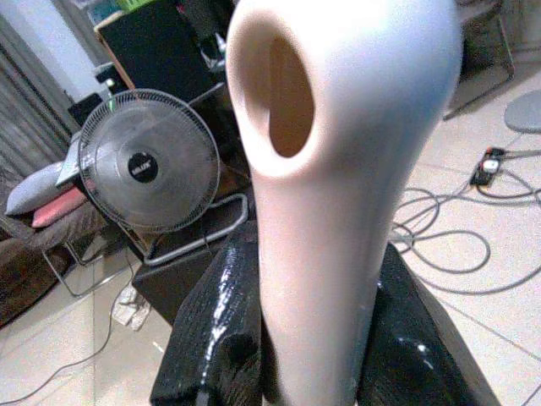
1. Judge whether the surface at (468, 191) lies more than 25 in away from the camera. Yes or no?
yes
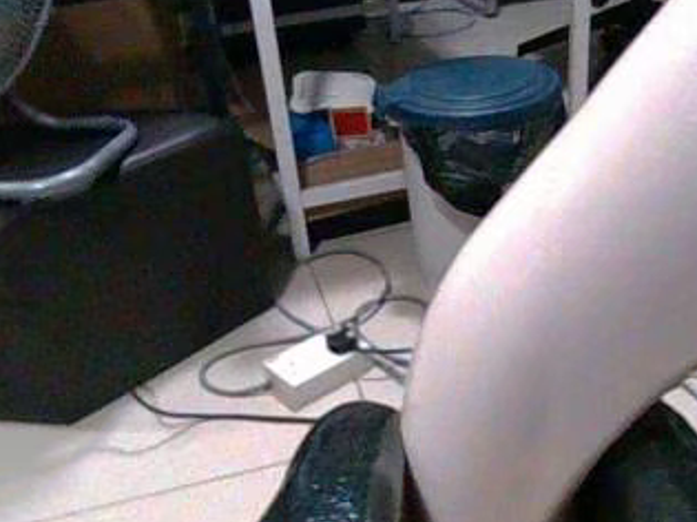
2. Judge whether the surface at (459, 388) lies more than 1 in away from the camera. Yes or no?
yes
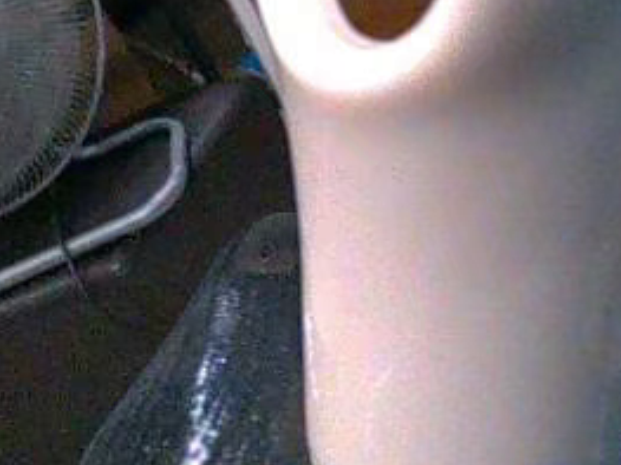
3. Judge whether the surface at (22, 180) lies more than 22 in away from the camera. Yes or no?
yes
